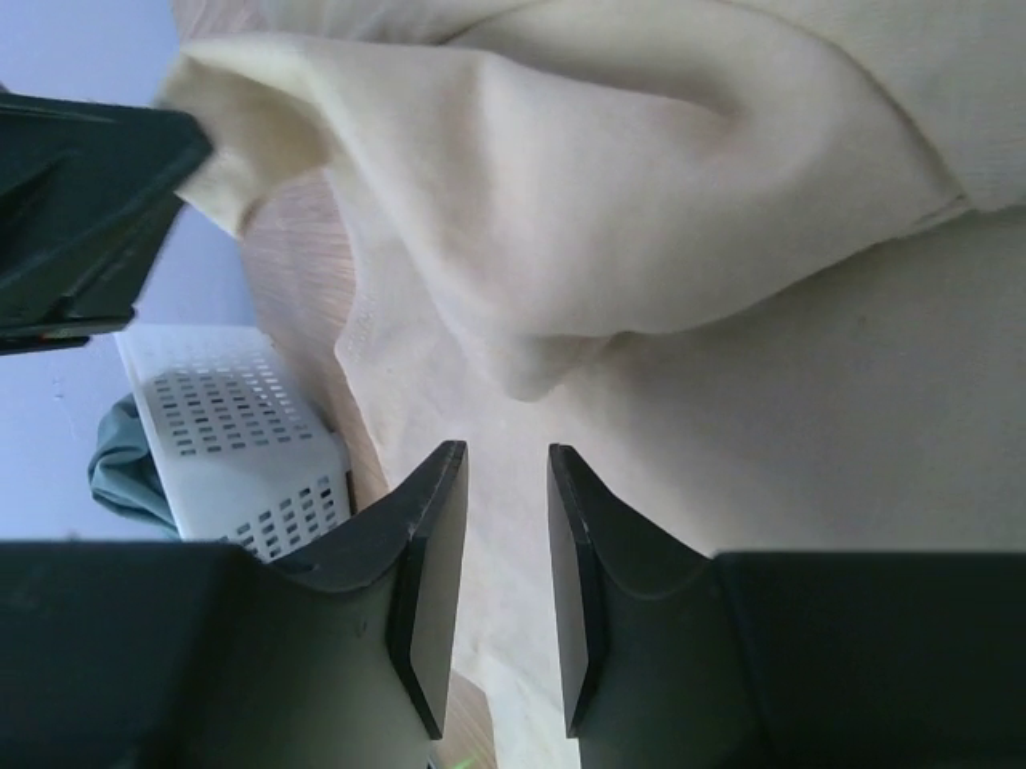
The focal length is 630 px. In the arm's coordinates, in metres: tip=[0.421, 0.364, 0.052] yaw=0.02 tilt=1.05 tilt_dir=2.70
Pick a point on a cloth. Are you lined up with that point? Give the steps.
Cloth: at (603, 199)
Where the gripper would land, going straight down: (595, 427)
Error right in the image ≈ 0.024 m
Error up in the image ≈ 0.064 m
Image right, in the arm's axes = (cos(yaw), sin(yaw)) = (cos(0.02), sin(0.02)) = (1.000, 0.020)
Image up, in the arm's axes = (-sin(yaw), cos(yaw)) = (-0.020, 1.000)
Move = error right × image right + error up × image up = 0.024 × (1.000, 0.020) + 0.064 × (-0.020, 1.000) = (0.023, 0.064) m
New position = tip + move = (0.421, 0.364) + (0.023, 0.064) = (0.444, 0.428) m
Distance to move = √(0.023² + 0.064²) = 0.068 m
Lined up (within 0.02 m)? 0.068 ≥ 0.02, so no
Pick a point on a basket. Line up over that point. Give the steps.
Basket: at (250, 465)
Where the gripper would land, going straight down: (595, 427)
Error right in the image ≈ -0.235 m
Error up in the image ≈ -0.128 m
Image right, in the arm's axes = (cos(yaw), sin(yaw)) = (cos(0.02), sin(0.02)) = (1.000, 0.020)
Image up, in the arm's axes = (-sin(yaw), cos(yaw)) = (-0.020, 1.000)
Move = error right × image right + error up × image up = -0.235 × (1.000, 0.020) + (-0.128) × (-0.020, 1.000) = (-0.232, -0.133) m
New position = tip + move = (0.421, 0.364) + (-0.232, -0.133) = (0.189, 0.231) m
Distance to move = √((-0.232)² + (-0.133)²) = 0.267 m
Lined up already (within 0.02 m)? 0.267 ≥ 0.02, so no
